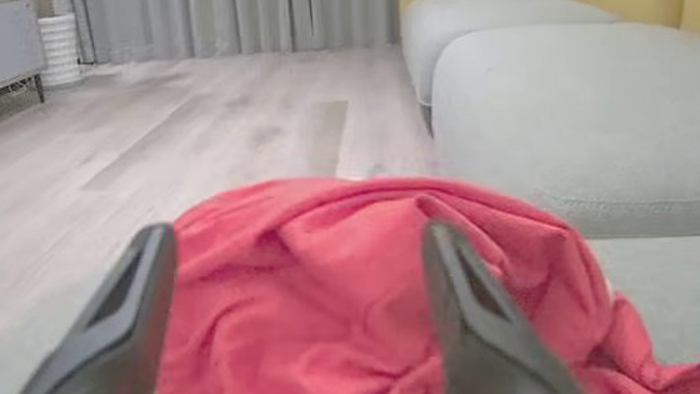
the surface at [663, 217] depth from viewpoint (m): 0.61
measured depth of the surface at [593, 333] (m): 0.28
depth difference (the surface at [363, 81] farther than the surface at [96, 247]) (m): 1.39
nearer the camera, the surface at [480, 11] or the surface at [311, 293]: surface at [311, 293]
the surface at [81, 100] camera range (m): 2.73
